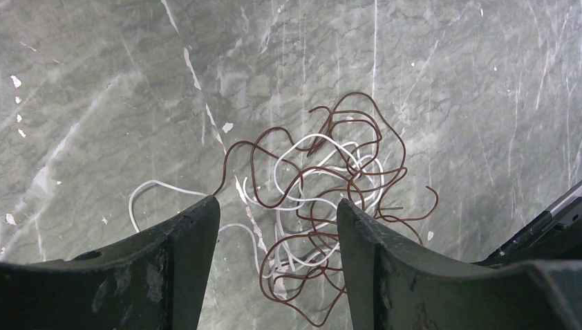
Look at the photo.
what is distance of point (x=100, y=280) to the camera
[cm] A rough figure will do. 5 cm
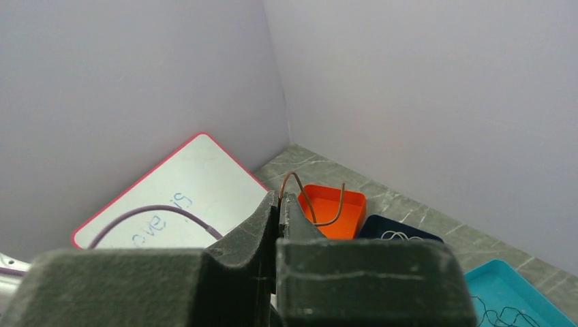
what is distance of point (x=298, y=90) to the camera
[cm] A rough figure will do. 97 cm
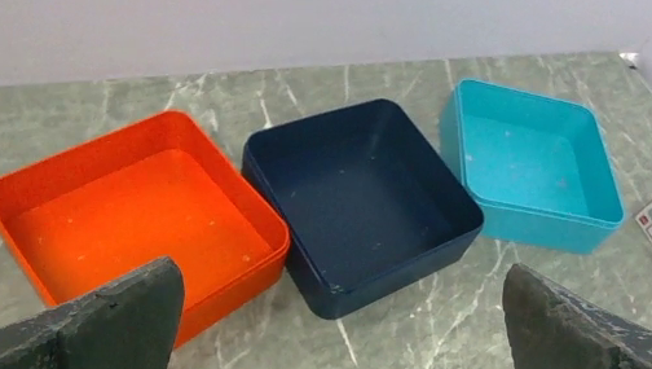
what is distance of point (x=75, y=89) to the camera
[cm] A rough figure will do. 61 cm
